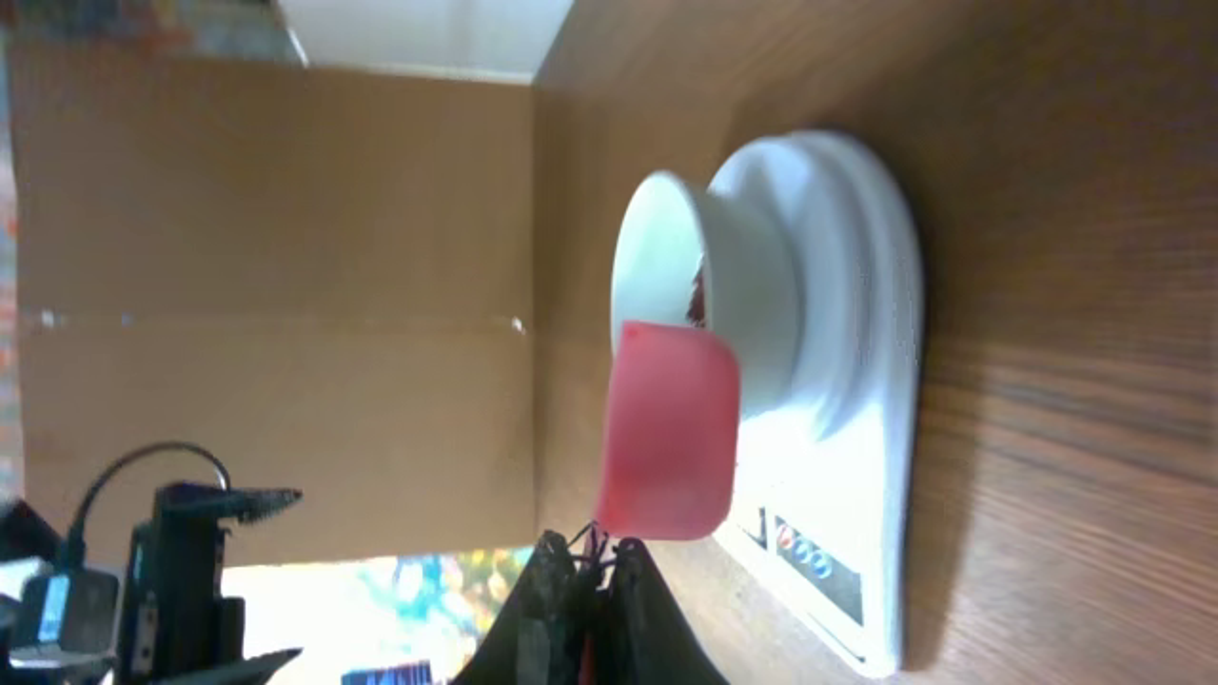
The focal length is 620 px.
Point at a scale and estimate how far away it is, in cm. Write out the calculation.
Position in the image: (813, 529)
Endpoints: (814, 132), (823, 638)
Apparent size = sqrt((823 - 814)^2 + (638 - 132)^2) = 506 px
True size ≈ 22.0 cm
Depth = focal length * true size / apparent size = 620 * 22.0 / 506 = 27.0 cm
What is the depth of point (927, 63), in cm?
23.1
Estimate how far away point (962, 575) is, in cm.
21.9
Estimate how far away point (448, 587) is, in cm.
274.1
